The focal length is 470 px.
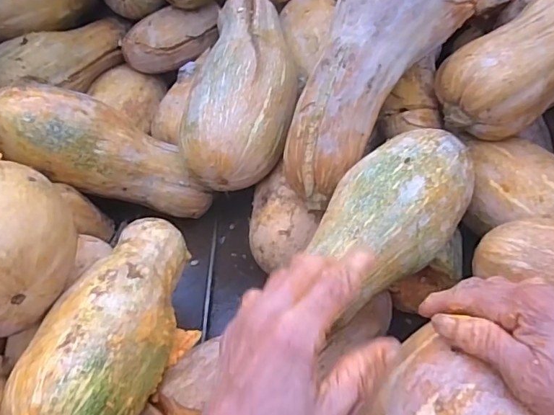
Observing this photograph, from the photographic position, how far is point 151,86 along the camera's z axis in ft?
2.539

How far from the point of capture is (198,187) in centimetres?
64.9

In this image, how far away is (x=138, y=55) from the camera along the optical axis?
0.730 meters

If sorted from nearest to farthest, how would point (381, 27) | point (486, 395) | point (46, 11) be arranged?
point (486, 395), point (381, 27), point (46, 11)

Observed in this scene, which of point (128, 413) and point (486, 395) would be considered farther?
point (128, 413)

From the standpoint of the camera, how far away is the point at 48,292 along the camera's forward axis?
1.314 feet

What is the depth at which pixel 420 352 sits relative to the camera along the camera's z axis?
1.104ft

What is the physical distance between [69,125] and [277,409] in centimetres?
45.2

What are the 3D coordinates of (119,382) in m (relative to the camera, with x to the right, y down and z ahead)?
(-0.119, 0.128, 0.366)

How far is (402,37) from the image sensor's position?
49.0cm

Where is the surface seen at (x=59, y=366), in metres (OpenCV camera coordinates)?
(-0.158, 0.112, 0.348)

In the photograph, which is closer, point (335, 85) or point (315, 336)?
point (315, 336)

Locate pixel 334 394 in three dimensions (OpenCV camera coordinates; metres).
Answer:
(0.029, 0.096, 0.266)

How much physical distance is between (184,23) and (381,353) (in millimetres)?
633

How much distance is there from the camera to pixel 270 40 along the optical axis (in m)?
0.606

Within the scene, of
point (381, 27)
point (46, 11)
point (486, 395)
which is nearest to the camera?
point (486, 395)

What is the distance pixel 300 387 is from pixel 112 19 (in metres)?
0.741

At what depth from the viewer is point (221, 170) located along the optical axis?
0.564 meters

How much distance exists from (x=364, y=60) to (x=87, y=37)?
470 millimetres

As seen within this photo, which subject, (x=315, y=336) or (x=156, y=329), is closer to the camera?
(x=315, y=336)

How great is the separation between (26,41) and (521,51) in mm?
645

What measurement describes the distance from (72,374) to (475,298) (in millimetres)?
285

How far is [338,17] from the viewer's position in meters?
0.512
